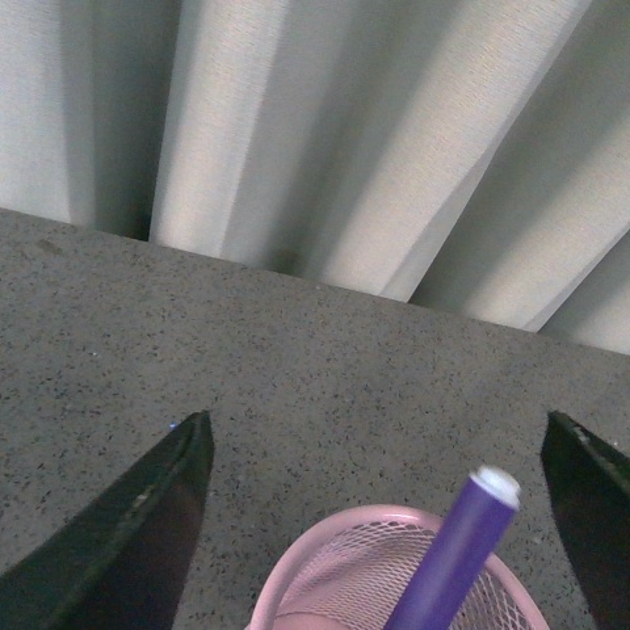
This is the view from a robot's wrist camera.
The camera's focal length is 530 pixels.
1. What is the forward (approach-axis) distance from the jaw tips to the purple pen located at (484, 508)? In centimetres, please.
1.8 centimetres.
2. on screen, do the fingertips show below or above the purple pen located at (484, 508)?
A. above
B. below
A. above
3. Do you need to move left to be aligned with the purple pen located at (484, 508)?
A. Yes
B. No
B. No
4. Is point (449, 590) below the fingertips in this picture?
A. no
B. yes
B. yes
